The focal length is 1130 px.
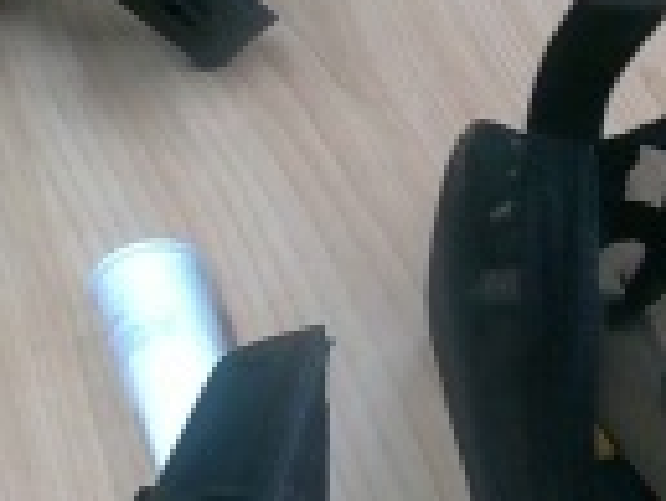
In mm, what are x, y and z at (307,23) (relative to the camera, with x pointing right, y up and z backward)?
(-7, 67, -344)

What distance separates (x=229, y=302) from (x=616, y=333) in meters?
0.093

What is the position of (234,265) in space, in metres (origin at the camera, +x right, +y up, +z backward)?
(-0.024, -0.004, -0.278)

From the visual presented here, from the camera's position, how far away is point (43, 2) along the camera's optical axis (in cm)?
34.2

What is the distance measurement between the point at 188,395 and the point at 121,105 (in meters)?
0.114

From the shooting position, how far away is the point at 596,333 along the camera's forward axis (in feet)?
0.559

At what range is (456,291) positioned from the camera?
0.212 meters

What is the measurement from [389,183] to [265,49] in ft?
0.206

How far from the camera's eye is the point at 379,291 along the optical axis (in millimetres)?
276

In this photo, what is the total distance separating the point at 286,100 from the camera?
0.320 meters

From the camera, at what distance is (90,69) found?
12.71 inches

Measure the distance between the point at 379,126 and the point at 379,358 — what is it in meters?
0.080

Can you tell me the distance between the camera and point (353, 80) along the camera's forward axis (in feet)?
1.079

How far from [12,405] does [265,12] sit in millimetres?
129

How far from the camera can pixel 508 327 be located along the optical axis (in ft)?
0.601

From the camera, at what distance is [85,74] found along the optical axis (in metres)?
0.322

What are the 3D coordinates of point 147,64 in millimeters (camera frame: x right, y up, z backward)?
(-51, 51, -327)
